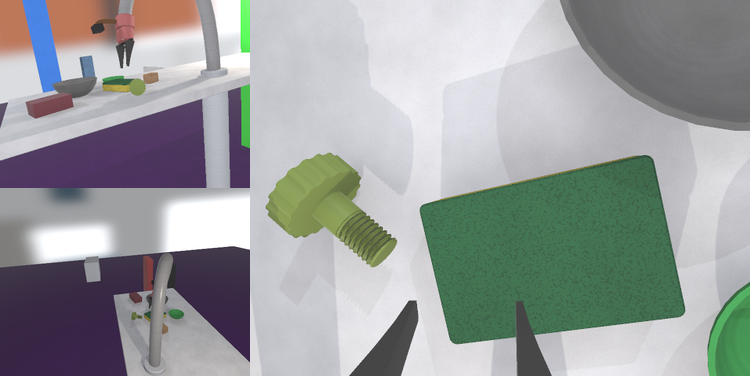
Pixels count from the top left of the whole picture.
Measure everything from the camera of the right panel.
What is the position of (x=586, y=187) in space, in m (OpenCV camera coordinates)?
(0.040, 0.000, 0.160)

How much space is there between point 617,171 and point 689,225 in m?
0.056

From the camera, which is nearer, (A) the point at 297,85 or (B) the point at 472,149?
(B) the point at 472,149

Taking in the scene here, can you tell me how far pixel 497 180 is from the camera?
0.199 meters

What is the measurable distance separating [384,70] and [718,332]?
0.718ft

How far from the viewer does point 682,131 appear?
0.580 ft

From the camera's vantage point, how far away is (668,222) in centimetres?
18.2

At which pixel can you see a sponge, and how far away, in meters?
(555, 252), 0.166 meters

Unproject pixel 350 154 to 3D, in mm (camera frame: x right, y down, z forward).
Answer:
(-93, -21, 217)

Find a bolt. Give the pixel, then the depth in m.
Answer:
(329, 206), 0.186 m

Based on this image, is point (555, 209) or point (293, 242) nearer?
point (555, 209)

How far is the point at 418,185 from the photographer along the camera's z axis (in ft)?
0.686

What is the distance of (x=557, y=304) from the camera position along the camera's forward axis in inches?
6.59

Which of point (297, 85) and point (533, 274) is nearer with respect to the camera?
point (533, 274)

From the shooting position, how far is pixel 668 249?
0.509 feet

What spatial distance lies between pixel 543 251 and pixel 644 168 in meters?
0.059

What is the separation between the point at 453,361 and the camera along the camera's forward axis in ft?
0.700

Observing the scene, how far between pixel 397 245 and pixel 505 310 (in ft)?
0.267

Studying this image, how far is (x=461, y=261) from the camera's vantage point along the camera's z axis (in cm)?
17.6
